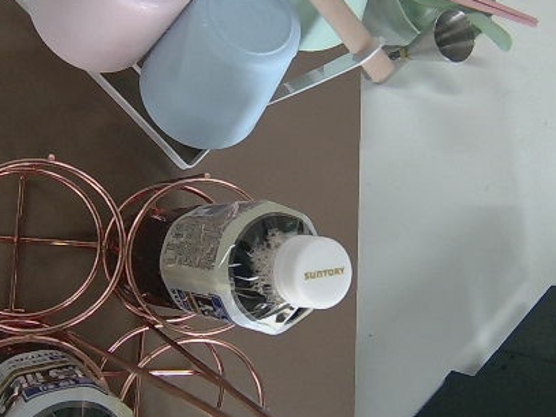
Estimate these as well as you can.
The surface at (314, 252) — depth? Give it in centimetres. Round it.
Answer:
About 26 cm.
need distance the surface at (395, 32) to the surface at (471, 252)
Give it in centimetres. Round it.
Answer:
approx 26 cm
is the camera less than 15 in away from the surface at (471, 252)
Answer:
no
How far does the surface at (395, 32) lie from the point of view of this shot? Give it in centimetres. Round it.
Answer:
About 66 cm.
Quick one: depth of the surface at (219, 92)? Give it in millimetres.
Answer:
Close to 327 mm.
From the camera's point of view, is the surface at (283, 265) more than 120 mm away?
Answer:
yes
